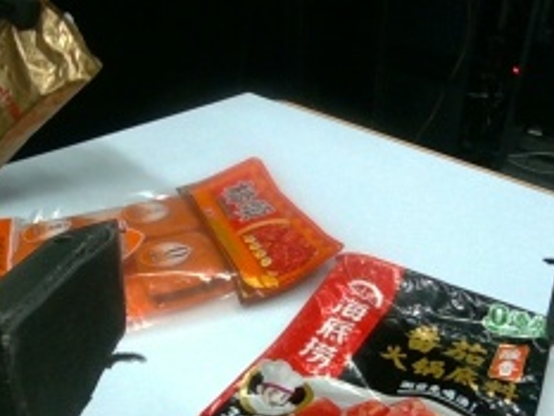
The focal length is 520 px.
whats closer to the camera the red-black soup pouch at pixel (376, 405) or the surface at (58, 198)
red-black soup pouch at pixel (376, 405)

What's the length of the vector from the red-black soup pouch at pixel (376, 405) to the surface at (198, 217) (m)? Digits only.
0.235

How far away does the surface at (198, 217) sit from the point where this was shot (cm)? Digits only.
44.5

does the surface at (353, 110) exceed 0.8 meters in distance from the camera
Yep

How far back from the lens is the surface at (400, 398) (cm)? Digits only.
27.0

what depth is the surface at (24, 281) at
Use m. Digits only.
0.072

